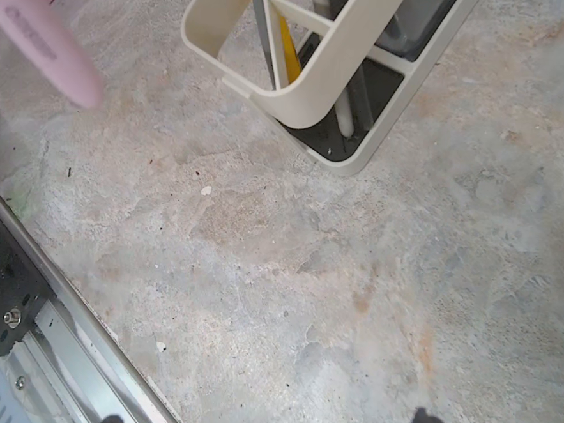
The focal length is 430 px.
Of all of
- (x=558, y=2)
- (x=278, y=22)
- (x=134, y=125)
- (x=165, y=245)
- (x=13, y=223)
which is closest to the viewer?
(x=278, y=22)

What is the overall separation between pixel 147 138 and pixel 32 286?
15.7 centimetres

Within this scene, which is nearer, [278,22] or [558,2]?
[278,22]

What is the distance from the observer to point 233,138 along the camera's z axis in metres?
0.330

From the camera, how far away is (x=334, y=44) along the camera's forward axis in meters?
0.184

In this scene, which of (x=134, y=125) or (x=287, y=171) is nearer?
(x=287, y=171)

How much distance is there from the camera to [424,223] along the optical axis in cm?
26.1

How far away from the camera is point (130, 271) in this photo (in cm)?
34.6

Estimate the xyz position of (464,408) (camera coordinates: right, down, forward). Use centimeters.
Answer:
(9.6, 9.7, 23.6)

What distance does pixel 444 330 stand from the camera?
0.247m

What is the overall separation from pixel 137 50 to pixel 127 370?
26.1 centimetres

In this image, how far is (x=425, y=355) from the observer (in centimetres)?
24.8

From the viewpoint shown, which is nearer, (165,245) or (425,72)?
(425,72)

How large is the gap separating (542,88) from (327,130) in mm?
125

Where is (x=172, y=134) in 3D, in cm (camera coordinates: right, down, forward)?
(-9.4, -6.1, 35.6)

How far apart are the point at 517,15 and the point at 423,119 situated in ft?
0.261

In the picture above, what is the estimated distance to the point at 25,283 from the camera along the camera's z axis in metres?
0.376

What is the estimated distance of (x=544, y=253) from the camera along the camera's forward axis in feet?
0.768

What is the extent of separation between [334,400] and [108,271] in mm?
206

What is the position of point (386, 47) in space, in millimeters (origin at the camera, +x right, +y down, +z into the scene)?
(65, -97, 271)

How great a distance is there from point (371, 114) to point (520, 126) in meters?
0.084

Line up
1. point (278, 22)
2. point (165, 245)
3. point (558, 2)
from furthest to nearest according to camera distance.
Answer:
point (165, 245) > point (558, 2) > point (278, 22)

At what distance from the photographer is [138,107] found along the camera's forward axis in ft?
1.240
